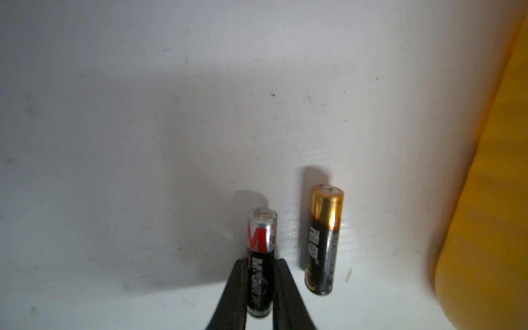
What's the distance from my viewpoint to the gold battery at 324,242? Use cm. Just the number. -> 8.3
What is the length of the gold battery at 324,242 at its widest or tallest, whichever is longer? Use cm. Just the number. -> 5.1
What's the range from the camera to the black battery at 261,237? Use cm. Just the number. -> 7.8
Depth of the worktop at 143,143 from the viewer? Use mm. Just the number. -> 77
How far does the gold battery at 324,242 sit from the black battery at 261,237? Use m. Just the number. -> 0.029
